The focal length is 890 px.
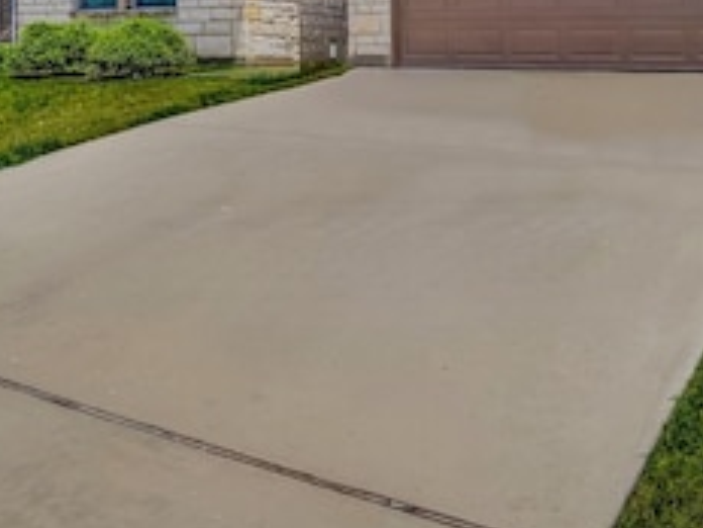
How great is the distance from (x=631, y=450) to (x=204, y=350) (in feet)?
6.55

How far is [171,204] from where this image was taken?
6.51 metres

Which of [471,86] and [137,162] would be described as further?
[471,86]

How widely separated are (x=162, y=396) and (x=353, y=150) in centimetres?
406

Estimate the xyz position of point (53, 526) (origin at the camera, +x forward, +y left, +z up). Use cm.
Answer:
(311, 91, -79)

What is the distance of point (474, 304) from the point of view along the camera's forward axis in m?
4.39

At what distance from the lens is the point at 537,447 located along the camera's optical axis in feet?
10.6

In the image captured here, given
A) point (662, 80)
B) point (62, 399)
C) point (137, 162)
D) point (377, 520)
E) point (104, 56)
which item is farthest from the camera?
point (104, 56)

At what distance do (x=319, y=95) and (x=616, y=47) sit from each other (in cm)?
369

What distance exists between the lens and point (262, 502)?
10.2 ft

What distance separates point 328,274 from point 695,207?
2320mm

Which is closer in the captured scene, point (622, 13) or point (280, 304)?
point (280, 304)

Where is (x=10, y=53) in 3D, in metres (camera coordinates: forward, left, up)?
(14.03, 5.16, 3.30)

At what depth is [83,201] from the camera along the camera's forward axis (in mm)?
6852

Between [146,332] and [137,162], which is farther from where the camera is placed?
[137,162]

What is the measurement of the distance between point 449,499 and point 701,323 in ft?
5.47

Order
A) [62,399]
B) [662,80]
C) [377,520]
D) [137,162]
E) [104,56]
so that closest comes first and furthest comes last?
[377,520] < [62,399] < [137,162] < [662,80] < [104,56]

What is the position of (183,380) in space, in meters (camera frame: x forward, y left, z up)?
(4.01, 0.69, -0.46)

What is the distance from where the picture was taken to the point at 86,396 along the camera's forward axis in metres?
4.00

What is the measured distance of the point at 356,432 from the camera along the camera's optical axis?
11.3ft

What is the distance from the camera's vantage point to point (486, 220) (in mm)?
5549

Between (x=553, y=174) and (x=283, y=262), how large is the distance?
2.22m

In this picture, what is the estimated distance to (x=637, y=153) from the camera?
665 cm
